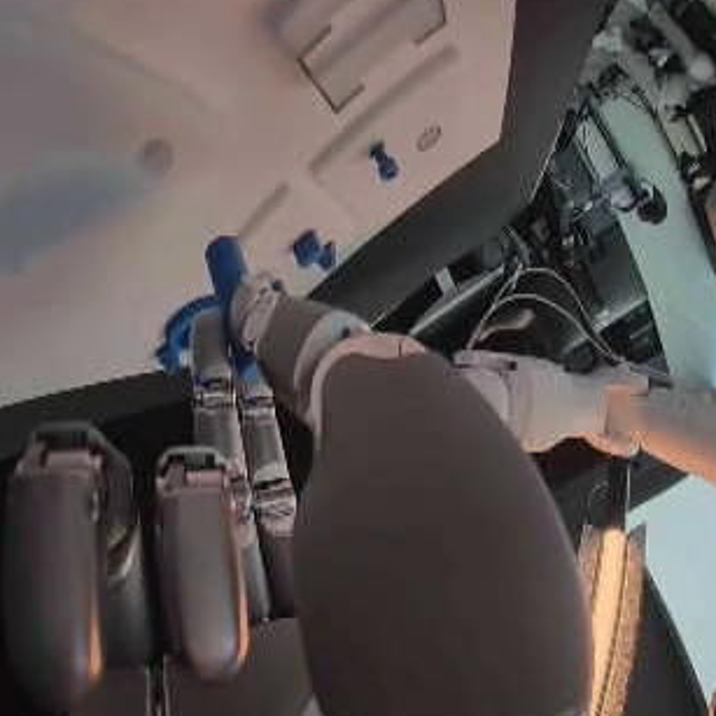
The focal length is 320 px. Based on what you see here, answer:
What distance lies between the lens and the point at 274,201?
0.673 feet

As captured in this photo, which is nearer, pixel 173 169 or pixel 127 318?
pixel 173 169

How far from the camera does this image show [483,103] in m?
0.234

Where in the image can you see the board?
[50, 131]

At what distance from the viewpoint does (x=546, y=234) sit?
650 millimetres

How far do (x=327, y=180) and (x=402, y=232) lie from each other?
196 mm

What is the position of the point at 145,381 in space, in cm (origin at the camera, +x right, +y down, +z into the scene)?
(-24.3, 1.3, 31.1)

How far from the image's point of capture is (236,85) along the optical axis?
120 millimetres

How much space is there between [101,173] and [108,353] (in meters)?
0.152

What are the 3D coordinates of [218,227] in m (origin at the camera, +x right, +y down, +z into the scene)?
(-0.089, -0.071, 0.190)

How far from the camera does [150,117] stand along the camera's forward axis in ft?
0.336

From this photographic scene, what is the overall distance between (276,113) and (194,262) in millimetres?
104

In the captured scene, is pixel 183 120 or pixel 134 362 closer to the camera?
pixel 183 120

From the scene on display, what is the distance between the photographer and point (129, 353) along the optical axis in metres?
0.230

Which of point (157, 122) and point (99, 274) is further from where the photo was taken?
point (99, 274)

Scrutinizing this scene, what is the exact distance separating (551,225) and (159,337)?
755mm

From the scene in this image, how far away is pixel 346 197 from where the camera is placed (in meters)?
0.247

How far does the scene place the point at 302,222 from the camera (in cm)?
24.3
